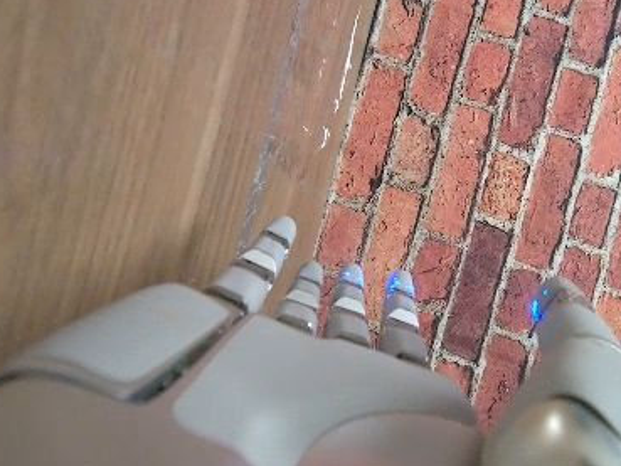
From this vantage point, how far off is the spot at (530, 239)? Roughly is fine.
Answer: About 49 centimetres
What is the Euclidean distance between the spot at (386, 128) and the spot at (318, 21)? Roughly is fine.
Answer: About 23 centimetres
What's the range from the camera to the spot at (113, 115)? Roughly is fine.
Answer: About 15 centimetres
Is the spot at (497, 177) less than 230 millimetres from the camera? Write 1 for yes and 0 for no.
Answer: 0
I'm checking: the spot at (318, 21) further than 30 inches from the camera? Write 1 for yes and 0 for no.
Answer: 0
